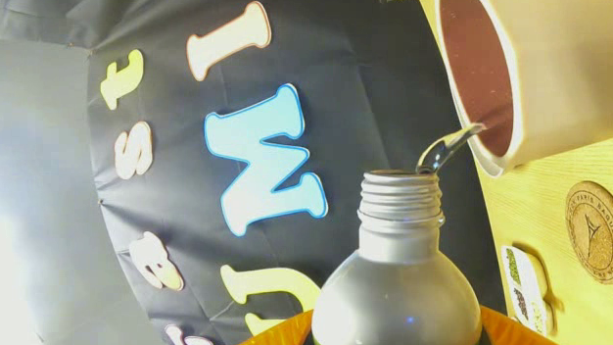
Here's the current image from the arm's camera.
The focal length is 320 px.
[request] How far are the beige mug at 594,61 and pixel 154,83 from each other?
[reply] 42.4 inches
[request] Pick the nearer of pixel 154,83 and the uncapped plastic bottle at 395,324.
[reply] the uncapped plastic bottle at 395,324
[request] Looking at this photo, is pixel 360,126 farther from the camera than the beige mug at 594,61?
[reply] yes
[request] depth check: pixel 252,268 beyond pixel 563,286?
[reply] yes
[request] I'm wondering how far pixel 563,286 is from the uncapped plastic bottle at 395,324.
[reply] 10.9 inches
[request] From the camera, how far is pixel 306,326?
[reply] 4.7 inches
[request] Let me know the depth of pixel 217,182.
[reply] 32.6 inches
